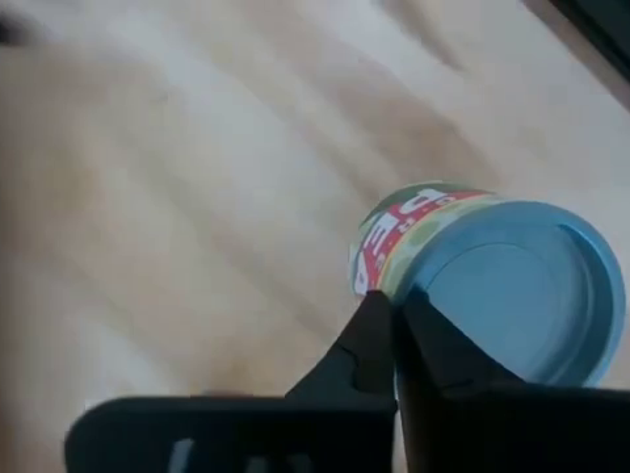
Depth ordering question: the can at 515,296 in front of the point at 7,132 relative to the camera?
Yes

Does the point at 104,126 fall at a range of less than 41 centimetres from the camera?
Yes

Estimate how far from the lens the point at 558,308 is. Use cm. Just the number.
11.7

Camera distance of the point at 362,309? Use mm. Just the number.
91

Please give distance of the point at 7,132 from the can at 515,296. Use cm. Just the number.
24.2

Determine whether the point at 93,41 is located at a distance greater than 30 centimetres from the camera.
No

